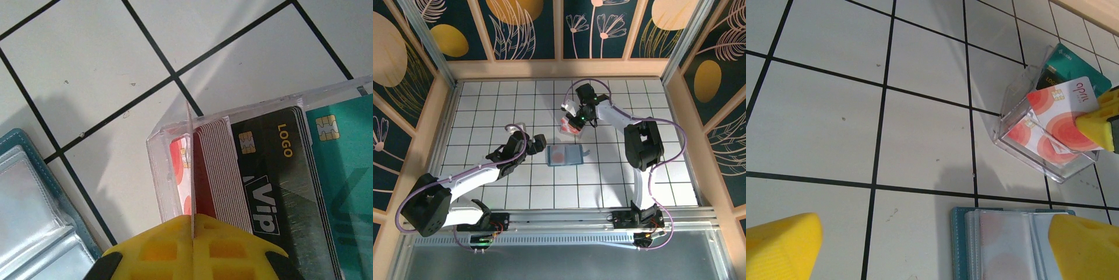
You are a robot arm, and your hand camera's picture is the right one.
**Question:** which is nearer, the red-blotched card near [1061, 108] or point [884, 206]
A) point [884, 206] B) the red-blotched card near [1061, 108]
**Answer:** A

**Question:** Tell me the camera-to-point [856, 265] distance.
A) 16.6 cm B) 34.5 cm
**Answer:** A

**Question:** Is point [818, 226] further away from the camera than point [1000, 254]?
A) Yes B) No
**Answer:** B

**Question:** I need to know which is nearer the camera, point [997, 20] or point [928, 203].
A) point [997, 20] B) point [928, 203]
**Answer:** B

